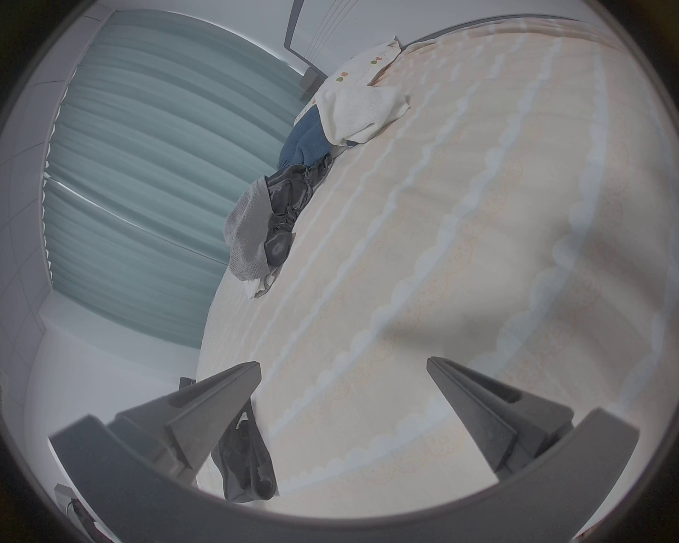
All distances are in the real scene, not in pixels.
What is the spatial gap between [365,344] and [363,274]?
0.212 feet

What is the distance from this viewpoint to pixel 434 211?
13.8 cm

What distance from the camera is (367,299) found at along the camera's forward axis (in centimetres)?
16.1

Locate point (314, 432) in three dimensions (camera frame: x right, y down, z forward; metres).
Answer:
(-0.024, 0.156, 0.143)

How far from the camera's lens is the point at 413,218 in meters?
0.152

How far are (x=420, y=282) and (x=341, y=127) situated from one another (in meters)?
0.289

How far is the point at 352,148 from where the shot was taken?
0.314 meters

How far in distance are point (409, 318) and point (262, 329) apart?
0.929 ft

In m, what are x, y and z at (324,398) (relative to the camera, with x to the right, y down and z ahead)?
(-0.014, 0.120, 0.154)

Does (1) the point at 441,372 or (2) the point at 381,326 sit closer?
(1) the point at 441,372

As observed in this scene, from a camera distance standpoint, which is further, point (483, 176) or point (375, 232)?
point (375, 232)

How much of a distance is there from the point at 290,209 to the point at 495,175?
0.363 m

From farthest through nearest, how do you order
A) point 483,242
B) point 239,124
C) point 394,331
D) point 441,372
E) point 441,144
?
point 239,124 → point 441,144 → point 394,331 → point 483,242 → point 441,372

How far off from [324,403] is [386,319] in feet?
0.335

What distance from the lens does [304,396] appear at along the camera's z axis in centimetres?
17.4

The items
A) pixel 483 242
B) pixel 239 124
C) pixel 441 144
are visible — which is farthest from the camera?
pixel 239 124

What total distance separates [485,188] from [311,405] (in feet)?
0.813

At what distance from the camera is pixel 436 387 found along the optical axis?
92 mm

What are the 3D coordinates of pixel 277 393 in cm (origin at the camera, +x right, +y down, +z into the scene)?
(-8.4, 16.5, 21.4)

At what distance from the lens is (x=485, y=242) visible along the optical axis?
99 millimetres

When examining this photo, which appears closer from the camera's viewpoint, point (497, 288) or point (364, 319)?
point (497, 288)

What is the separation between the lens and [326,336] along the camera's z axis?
0.602ft

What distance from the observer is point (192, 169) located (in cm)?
103.3
